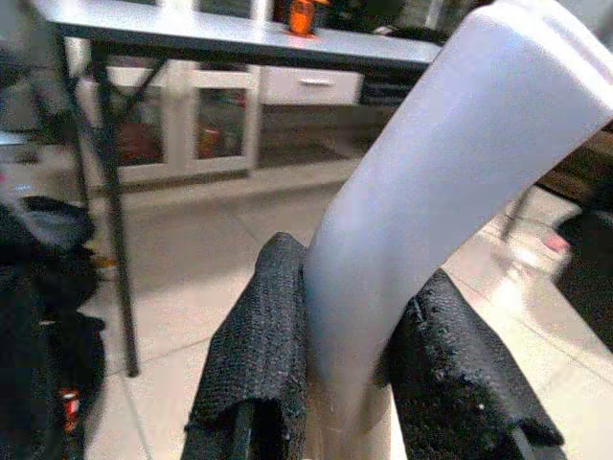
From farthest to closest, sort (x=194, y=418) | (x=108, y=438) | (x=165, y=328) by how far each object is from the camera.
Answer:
(x=165, y=328) → (x=108, y=438) → (x=194, y=418)

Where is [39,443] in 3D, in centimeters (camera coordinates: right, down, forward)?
(-33.8, 27.7, 49.8)

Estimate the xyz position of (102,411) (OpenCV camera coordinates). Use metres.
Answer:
(-0.375, 0.344, 0.719)

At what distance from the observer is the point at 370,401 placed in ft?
0.26

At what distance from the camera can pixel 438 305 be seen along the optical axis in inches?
2.51

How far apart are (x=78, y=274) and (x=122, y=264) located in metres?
0.29

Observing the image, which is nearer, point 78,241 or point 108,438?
point 108,438

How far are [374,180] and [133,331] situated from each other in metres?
0.80

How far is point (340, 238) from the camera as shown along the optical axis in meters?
0.07

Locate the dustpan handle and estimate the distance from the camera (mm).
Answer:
(450,183), 59 mm

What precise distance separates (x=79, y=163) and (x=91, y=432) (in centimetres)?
69.4

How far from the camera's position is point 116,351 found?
83.2 cm

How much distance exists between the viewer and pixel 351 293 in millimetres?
67

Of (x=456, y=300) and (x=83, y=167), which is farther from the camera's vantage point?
(x=83, y=167)

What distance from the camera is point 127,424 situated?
707mm

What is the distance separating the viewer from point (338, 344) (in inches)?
2.83

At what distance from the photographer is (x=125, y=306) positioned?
0.73 metres

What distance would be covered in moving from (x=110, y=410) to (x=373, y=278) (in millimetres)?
828
